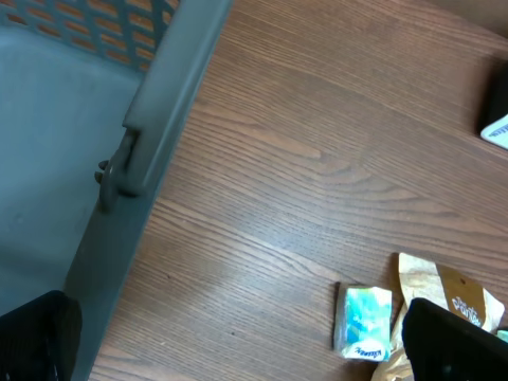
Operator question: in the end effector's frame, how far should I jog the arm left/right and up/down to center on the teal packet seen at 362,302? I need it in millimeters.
right 129, down 187
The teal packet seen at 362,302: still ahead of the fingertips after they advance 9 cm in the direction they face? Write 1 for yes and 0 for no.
1
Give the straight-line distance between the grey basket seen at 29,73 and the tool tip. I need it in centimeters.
36.5
